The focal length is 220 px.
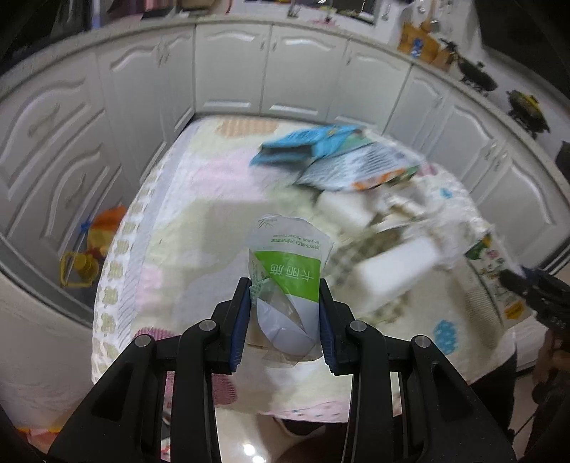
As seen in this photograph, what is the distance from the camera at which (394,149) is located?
0.193m

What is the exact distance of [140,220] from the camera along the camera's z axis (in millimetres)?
204

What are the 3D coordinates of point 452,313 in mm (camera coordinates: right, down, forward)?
(201, 95, 187)

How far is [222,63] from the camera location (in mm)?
1020

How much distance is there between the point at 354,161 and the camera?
210 millimetres

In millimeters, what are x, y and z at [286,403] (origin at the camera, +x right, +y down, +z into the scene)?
(3, 136, 136)

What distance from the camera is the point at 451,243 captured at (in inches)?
9.20

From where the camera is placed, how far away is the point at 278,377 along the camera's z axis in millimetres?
141

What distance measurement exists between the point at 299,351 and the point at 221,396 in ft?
0.345

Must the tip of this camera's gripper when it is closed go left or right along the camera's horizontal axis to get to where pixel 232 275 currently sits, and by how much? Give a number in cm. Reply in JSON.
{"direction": "left", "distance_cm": 4.3}

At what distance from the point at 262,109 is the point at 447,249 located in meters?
1.437

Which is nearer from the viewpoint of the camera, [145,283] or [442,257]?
[145,283]

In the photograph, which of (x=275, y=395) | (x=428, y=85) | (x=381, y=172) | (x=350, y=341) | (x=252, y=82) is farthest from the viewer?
(x=252, y=82)

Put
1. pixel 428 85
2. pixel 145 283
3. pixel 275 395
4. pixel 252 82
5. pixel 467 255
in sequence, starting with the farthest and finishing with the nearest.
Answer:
pixel 252 82 → pixel 428 85 → pixel 467 255 → pixel 145 283 → pixel 275 395

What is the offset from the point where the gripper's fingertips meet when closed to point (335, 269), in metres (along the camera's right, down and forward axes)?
(0.051, 0.000, 0.074)

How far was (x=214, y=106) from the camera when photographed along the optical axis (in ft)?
4.158

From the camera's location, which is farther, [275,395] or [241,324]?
[275,395]

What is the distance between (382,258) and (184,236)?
181mm

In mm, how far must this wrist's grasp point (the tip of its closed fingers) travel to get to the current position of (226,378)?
88

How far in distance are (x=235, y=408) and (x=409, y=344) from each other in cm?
14.5

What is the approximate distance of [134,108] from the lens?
0.570 metres

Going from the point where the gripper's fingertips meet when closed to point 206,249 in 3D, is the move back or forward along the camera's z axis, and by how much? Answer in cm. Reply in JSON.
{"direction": "forward", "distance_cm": 6.8}

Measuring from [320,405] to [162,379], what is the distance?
5.43 inches

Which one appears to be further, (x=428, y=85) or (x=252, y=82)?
(x=252, y=82)

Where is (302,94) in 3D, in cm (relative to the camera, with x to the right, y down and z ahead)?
(13.2, -90.6, 123.4)

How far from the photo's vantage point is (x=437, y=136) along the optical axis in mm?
880

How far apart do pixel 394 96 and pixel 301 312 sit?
1.660m
